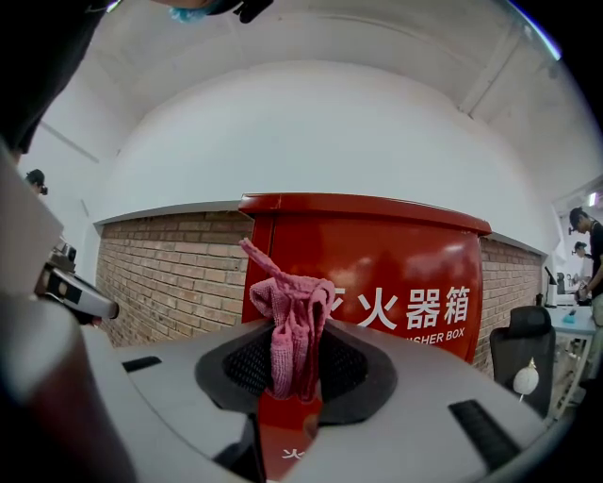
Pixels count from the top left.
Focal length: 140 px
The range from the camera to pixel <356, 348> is 0.059 meters.
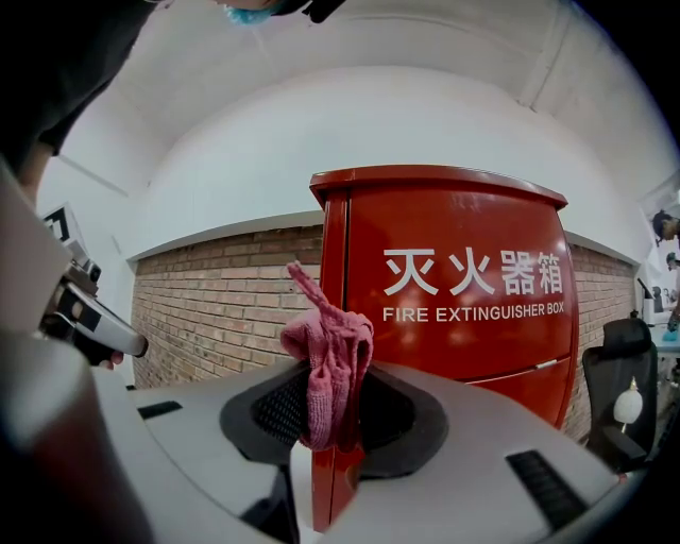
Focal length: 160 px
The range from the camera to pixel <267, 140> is 0.616 meters.
